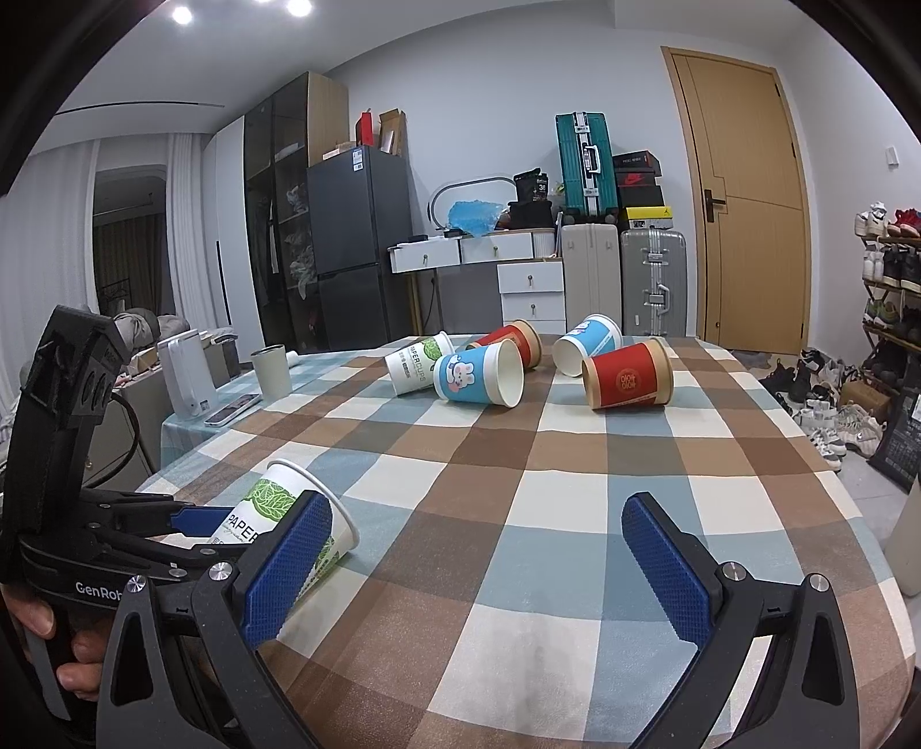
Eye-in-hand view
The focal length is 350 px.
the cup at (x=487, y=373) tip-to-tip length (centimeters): 10.1
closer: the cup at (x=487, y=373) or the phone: cup
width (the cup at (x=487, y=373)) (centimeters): 6.0
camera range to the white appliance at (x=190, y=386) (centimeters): 69.5
